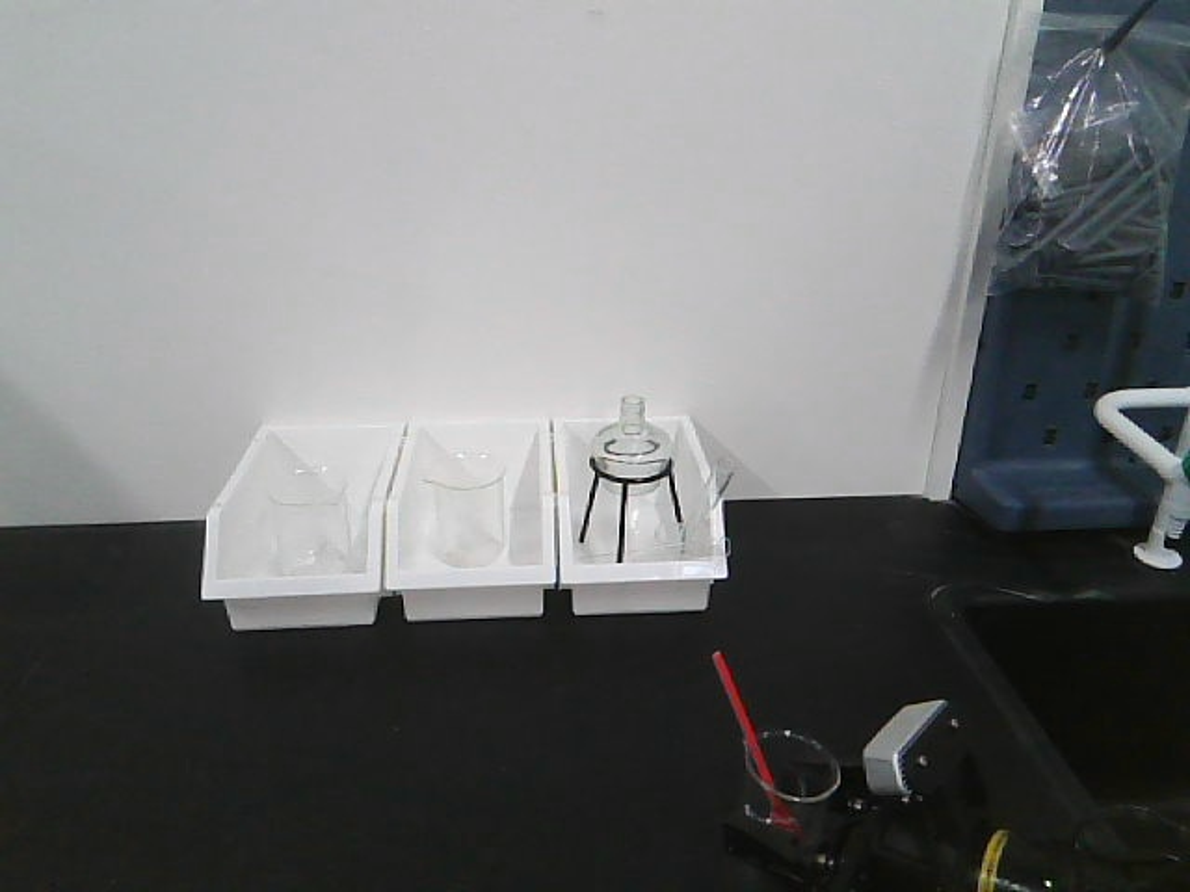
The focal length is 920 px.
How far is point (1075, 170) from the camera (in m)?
0.864
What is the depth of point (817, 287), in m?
0.981
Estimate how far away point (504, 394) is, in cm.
100.3
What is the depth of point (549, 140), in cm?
89.7
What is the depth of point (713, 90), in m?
0.890
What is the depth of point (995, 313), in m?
0.976
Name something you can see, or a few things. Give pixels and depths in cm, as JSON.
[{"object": "white lab faucet", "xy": [1157, 552], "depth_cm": 94.5}, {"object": "blue pegboard drying rack", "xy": [1038, 456], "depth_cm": 106.0}, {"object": "clear round-bottom flask", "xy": [633, 458], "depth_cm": 89.5}, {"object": "black wire flask stand", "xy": [621, 506], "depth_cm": 103.7}, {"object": "clear plastic bag", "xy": [1088, 196], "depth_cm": 87.7}]
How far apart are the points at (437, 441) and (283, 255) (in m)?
0.249
